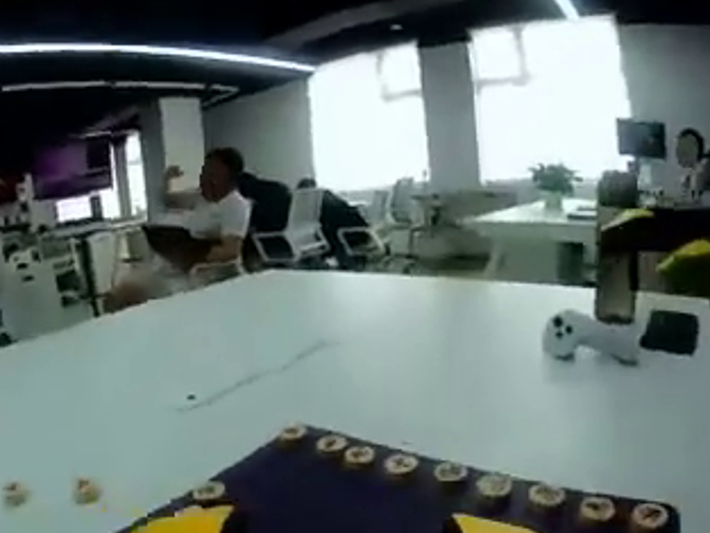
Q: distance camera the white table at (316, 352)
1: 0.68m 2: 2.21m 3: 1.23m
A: 1: 0.68m
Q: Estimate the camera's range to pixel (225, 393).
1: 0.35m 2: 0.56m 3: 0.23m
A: 2: 0.56m
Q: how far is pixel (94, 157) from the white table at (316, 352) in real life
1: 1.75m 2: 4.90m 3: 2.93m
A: 3: 2.93m
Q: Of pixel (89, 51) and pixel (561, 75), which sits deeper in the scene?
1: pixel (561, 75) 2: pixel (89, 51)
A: 1: pixel (561, 75)
